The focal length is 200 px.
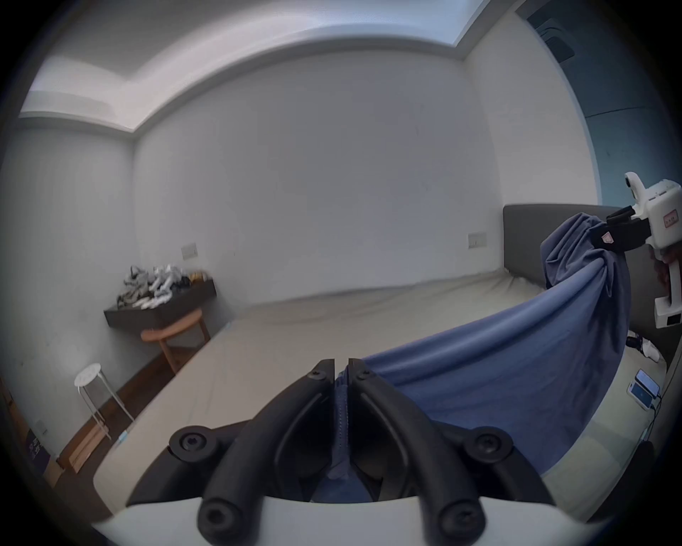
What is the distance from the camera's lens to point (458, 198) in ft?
3.903

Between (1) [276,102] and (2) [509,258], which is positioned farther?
(2) [509,258]

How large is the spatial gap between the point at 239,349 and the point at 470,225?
161.7 cm

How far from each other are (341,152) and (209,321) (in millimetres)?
1669

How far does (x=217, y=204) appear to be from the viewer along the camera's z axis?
1227 millimetres

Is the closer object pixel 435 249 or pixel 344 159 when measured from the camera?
pixel 344 159

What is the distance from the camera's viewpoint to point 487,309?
814 millimetres

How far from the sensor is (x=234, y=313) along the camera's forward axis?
1432mm

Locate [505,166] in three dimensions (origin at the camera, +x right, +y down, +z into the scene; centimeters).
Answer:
(121.7, -79.8, 102.2)

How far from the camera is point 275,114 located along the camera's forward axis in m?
1.065

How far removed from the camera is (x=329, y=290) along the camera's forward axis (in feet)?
4.480

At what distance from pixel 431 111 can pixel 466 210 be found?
0.773m

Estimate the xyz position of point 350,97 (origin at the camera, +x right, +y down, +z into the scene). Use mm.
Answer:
(62, -1202, 1031)

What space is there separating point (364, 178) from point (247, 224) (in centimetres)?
83.8

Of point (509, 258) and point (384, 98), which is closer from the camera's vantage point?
point (384, 98)

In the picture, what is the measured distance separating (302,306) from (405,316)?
2.066 feet

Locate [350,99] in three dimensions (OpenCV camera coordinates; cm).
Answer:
(6.0, -118.6, 103.5)

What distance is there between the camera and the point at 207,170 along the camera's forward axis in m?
1.159

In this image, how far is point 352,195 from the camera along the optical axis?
1.210 m

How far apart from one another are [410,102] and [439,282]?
1.300 metres

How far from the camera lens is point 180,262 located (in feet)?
4.368
